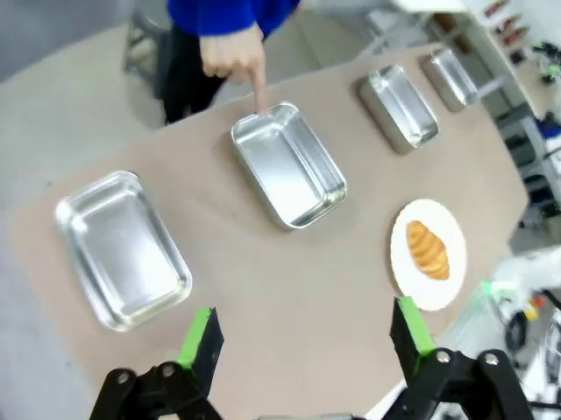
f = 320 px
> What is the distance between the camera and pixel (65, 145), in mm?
1178 mm.
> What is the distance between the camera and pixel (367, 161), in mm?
586 mm.
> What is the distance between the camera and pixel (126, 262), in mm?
401 mm.
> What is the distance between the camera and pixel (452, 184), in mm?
669 mm.
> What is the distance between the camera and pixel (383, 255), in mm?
552 mm.
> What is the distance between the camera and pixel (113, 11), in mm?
1333 mm.
